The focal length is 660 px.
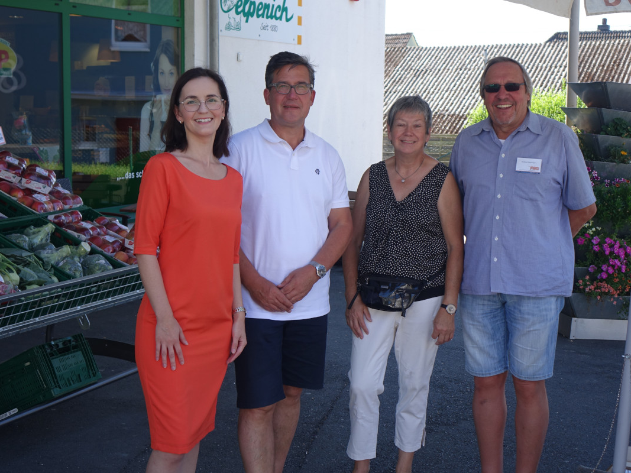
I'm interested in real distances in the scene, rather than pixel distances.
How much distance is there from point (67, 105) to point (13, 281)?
352 cm

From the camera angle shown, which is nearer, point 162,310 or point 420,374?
point 162,310

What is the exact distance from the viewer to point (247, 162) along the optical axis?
2.79 metres

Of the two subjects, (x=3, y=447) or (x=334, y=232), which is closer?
(x=334, y=232)

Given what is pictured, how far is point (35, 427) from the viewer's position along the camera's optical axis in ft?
13.0

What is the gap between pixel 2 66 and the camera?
5.77m

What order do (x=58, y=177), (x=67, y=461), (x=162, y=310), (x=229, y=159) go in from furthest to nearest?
(x=58, y=177), (x=67, y=461), (x=229, y=159), (x=162, y=310)

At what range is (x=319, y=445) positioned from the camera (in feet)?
12.4

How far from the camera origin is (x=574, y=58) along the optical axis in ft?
23.3

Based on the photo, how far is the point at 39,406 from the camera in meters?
3.61

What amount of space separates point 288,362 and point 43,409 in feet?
5.10

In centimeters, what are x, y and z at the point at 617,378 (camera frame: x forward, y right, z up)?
(498, 229, -108)

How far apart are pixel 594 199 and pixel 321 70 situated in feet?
22.7

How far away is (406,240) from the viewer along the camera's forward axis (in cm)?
304

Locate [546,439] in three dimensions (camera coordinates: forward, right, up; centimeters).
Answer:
(394, 138, -122)

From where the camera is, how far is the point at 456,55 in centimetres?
4768

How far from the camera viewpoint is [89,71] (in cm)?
645

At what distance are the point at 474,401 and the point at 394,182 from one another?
113cm

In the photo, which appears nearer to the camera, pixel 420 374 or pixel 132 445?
pixel 420 374

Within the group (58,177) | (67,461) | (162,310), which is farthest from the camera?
(58,177)

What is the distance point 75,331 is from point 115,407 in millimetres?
1759

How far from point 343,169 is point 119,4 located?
463 centimetres

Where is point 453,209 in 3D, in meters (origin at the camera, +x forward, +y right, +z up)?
(3.05, 0.64, 0.13)
